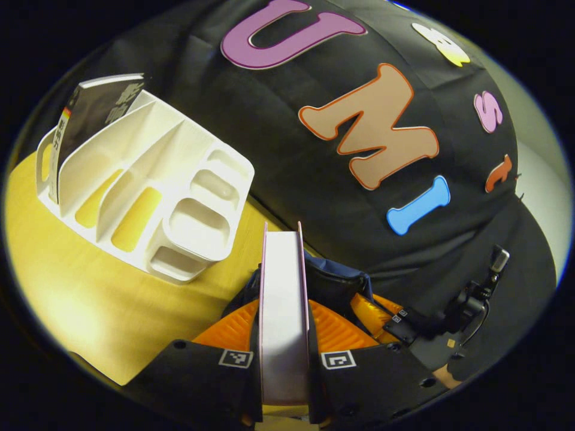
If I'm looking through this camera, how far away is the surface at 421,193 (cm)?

50.5

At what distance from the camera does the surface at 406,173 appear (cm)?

47.8

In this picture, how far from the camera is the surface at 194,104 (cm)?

37.8

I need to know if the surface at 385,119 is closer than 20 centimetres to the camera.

No

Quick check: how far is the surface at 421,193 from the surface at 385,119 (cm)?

30.4

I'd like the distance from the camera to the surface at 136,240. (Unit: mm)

248

